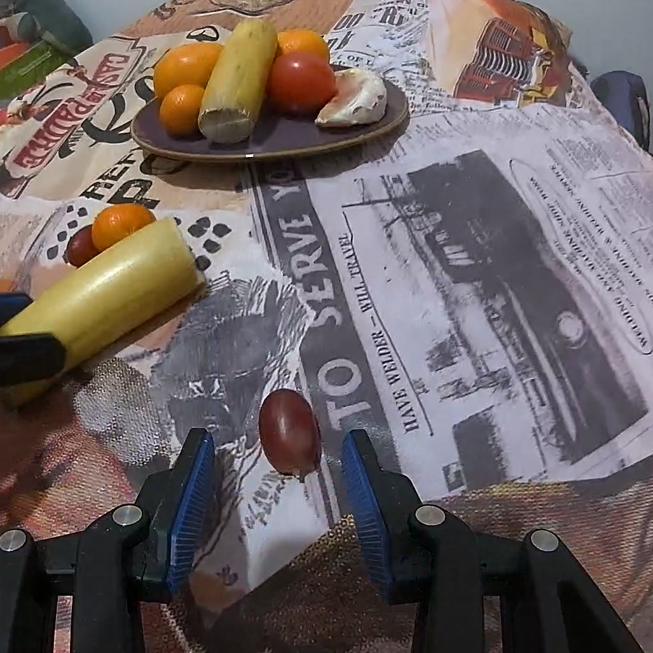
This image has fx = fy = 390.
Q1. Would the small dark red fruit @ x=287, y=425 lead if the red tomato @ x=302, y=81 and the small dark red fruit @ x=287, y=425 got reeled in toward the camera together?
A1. yes

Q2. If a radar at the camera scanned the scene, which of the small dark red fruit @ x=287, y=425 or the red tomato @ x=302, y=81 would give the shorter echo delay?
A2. the small dark red fruit

